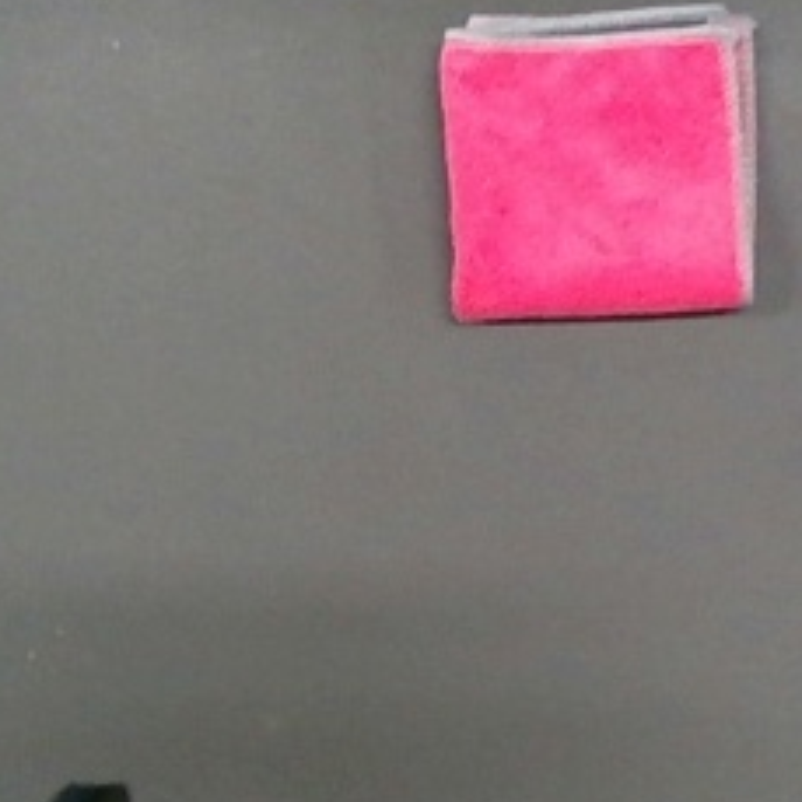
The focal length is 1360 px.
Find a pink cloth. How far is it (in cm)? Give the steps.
Location: (597, 145)
Endpoints: (449, 174), (750, 160)
Size in pixels = √((750 - 449)² + (174 - 160)²) = 301 px
Actual size ≈ 11.9 cm
Distance = focal length · actual size / size in pixels = 1360 · 11.9 / 301 = 53.8 cm
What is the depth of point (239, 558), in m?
0.581
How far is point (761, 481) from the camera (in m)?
0.561
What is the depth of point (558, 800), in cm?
58.0
